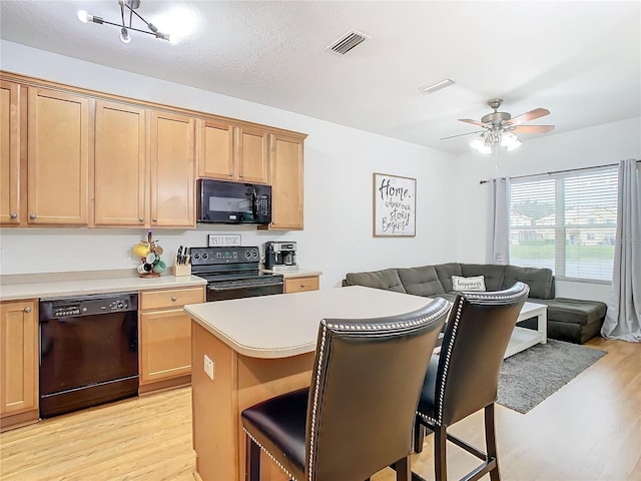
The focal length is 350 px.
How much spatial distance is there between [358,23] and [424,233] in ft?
12.7

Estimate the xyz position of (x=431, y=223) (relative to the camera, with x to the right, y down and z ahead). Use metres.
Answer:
(1.82, -0.27, 5.76)

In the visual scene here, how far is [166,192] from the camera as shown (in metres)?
2.97

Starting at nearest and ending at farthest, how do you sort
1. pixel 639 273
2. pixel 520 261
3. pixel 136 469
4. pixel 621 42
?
pixel 136 469 → pixel 621 42 → pixel 639 273 → pixel 520 261

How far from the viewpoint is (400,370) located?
1.03 meters

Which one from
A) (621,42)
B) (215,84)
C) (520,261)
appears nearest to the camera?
(621,42)

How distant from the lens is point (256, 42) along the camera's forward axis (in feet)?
8.30

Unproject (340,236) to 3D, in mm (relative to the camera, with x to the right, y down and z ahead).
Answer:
(253, -45, 4535)

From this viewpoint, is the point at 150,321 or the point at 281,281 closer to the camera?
the point at 150,321

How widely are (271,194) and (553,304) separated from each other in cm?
379

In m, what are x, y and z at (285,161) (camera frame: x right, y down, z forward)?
(-0.36, -0.82, 3.66)

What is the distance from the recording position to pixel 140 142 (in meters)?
2.84

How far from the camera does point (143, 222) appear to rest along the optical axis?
9.40 ft

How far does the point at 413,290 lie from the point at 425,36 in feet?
10.6

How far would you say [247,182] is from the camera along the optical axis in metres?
3.38

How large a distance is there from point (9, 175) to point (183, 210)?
45.5 inches

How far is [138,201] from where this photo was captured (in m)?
2.83

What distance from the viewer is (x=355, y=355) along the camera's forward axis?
910 millimetres

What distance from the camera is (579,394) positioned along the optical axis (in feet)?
9.21

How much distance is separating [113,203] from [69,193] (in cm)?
29

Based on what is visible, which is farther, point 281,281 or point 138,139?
point 281,281

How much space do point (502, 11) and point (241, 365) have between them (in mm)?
2511

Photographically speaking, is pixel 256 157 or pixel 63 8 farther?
pixel 256 157
